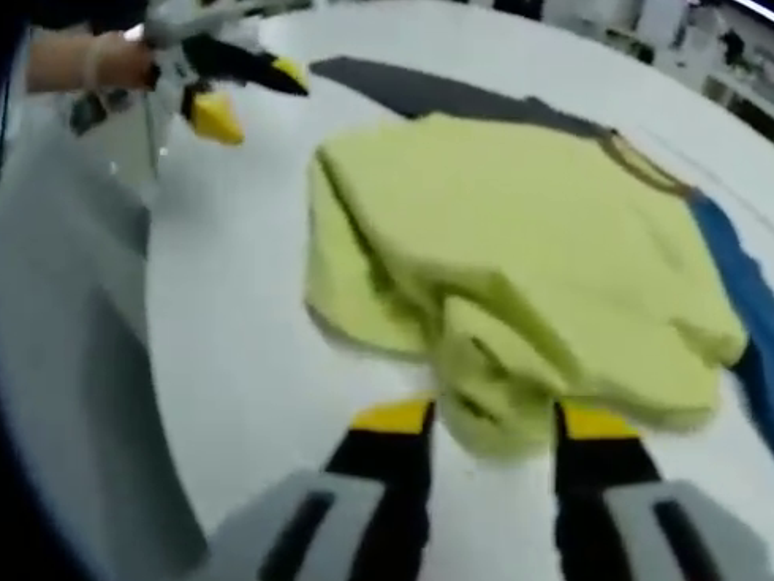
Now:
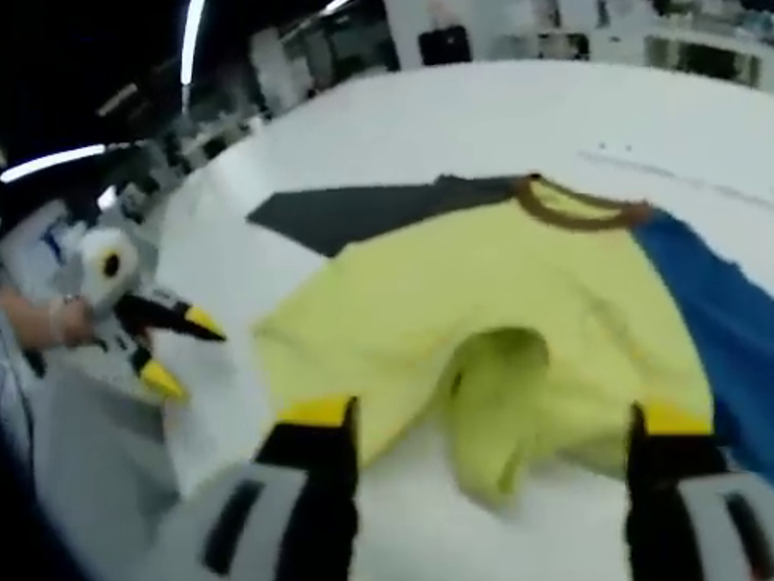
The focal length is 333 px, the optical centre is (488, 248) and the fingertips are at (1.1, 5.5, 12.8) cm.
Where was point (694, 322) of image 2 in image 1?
[727, 284]
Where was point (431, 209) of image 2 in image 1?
[521, 118]
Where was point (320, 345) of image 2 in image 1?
[382, 188]
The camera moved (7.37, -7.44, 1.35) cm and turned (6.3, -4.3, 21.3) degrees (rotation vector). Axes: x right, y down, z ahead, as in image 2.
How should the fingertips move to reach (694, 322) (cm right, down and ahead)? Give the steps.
In image 1: (727, 284)
Lens distortion: too large to triangulate
Depth ≈ 19.3 cm
Right of the camera ≈ 14.1 cm
Down from the camera ≈ 5.0 cm
From the fingertips = (right, down, depth) - fingertips = (14.1, 5.0, 19.3) - (1.1, 5.5, 12.8) = (13.0, -0.5, 6.5) cm
Between the fingers? no
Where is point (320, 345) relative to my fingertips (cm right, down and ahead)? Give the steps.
In image 1: (382, 188)
Lens distortion: too large to triangulate
Depth ≈ 22.2 cm
Right of the camera ≈ -12.7 cm
Down from the camera ≈ 7.4 cm
From the fingertips = (right, down, depth) - fingertips = (-12.7, 7.4, 22.2) - (1.1, 5.5, 12.8) = (-13.8, 1.9, 9.4) cm
Between the fingers? no
